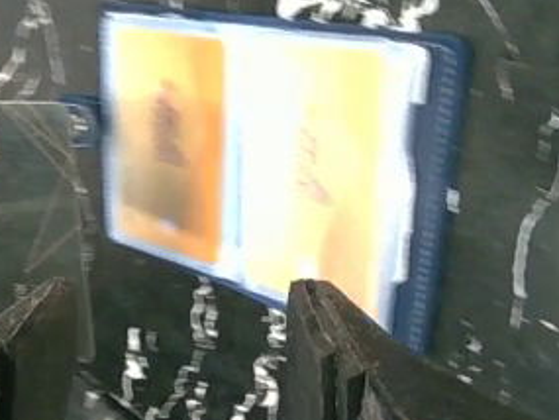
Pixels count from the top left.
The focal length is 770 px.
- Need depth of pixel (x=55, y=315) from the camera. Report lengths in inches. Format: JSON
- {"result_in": 4.9}
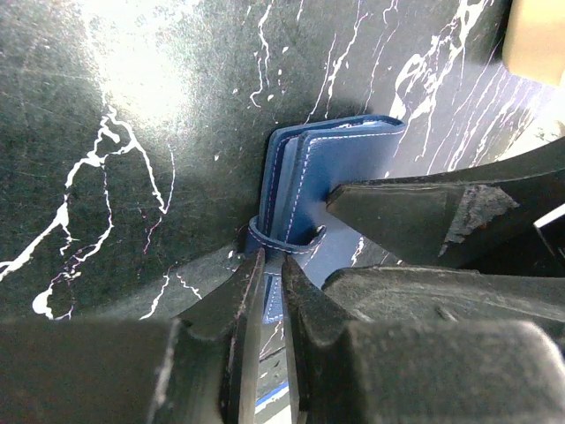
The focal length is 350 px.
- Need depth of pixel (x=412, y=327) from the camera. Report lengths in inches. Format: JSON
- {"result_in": 1.3}
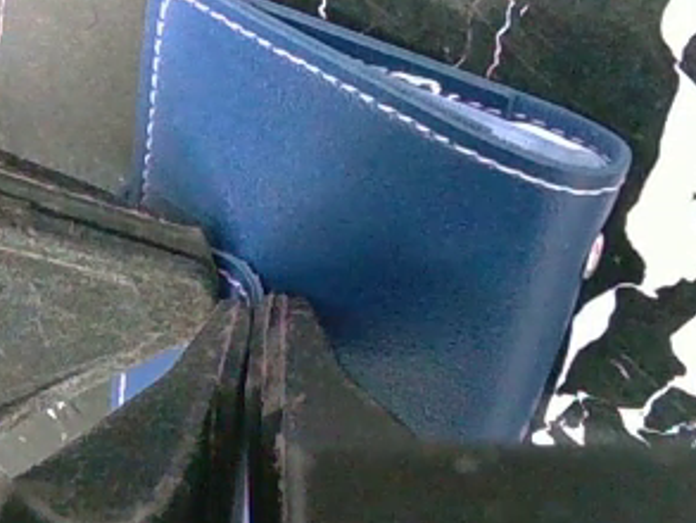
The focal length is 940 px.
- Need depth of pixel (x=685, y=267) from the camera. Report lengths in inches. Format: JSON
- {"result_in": 5.1}
